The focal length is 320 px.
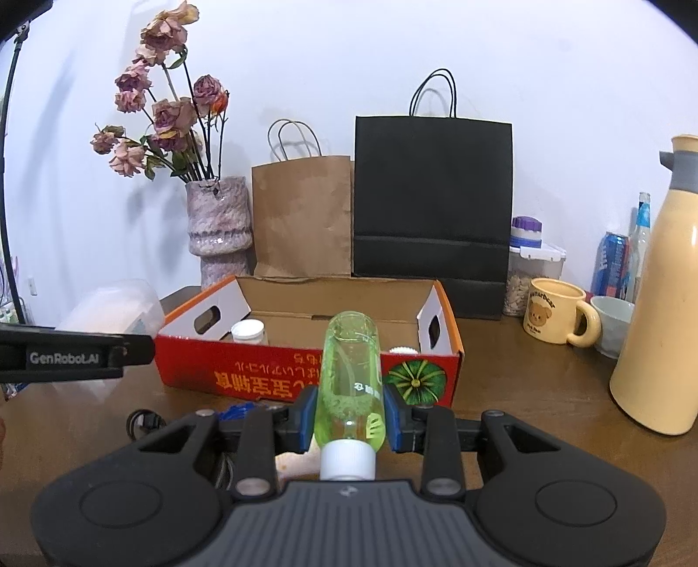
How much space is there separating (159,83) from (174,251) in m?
0.47

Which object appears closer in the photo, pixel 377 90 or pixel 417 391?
pixel 417 391

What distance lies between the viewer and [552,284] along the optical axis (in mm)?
467

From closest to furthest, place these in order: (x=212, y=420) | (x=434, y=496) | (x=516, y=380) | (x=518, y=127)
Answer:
(x=434, y=496) → (x=212, y=420) → (x=516, y=380) → (x=518, y=127)

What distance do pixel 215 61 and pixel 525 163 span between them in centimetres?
71.3

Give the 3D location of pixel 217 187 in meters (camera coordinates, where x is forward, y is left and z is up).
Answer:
(0.524, 0.242, 0.231)

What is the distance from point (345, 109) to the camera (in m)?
0.54

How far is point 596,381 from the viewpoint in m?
0.32

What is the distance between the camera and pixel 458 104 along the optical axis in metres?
0.49

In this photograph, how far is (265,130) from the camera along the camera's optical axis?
1.910 ft

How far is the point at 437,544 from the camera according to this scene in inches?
1.59

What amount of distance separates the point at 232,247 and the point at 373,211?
0.28 m

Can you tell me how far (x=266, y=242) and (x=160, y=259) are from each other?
373 mm

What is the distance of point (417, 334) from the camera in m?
0.46

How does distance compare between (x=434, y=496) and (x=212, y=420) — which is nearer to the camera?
(x=434, y=496)

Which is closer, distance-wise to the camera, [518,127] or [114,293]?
[114,293]

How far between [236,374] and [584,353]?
471 mm

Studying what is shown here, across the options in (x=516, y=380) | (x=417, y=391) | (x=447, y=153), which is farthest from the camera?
(x=447, y=153)

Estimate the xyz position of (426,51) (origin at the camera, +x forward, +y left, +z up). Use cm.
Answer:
(45.9, -14.6, 50.7)

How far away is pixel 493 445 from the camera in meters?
0.07

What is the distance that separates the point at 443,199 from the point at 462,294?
0.517ft

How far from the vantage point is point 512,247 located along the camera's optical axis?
1.557 ft

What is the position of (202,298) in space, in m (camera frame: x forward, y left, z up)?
(0.422, 0.208, 0.023)
